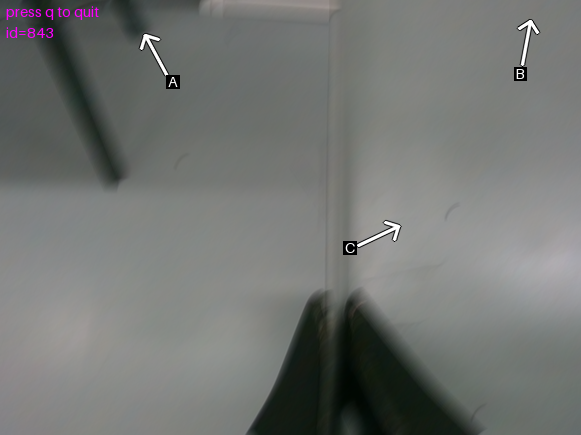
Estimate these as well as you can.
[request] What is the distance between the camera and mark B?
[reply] roughly 0.139 m
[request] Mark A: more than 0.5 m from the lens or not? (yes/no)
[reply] yes
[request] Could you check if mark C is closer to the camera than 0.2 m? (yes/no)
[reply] yes
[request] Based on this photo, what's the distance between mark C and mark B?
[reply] roughly 0.103 m
